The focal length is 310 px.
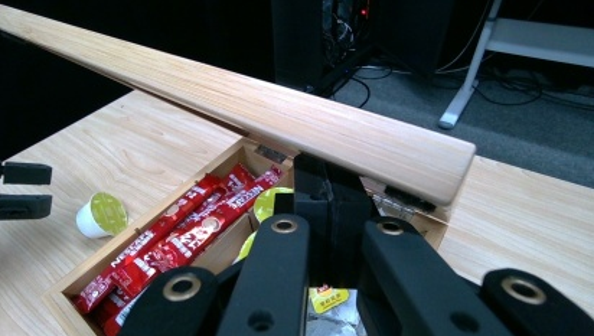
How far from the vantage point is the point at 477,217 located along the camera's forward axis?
0.346 metres

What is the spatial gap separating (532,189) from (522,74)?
177.9cm

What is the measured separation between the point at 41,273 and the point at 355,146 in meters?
0.406

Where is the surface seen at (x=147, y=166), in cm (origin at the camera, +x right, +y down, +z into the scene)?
(-21.5, -0.2, 44.9)

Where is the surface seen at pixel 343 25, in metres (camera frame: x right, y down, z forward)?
(0.254, -0.774, 1.694)

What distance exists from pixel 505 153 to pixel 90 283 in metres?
1.492

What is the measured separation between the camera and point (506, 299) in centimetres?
5.3

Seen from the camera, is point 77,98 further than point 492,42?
No

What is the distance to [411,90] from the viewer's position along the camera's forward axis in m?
1.727

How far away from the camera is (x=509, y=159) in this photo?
1285 millimetres

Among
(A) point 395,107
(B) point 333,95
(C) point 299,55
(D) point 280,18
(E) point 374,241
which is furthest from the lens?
(B) point 333,95

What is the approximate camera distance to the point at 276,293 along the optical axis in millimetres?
52

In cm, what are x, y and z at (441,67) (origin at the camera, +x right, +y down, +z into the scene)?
(83.6, -58.3, 180.7)

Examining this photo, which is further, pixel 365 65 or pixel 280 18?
pixel 365 65

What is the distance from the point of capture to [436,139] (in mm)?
73

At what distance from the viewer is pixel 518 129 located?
141.4 centimetres

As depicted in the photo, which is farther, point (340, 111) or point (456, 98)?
point (456, 98)

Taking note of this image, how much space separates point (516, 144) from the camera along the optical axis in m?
1.342

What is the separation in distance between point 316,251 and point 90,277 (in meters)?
0.248

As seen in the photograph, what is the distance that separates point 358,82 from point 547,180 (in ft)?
5.018

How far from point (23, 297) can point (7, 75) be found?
27.01 inches

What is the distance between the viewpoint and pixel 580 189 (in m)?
0.362

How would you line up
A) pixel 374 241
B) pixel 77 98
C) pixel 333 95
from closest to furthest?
1. pixel 374 241
2. pixel 77 98
3. pixel 333 95
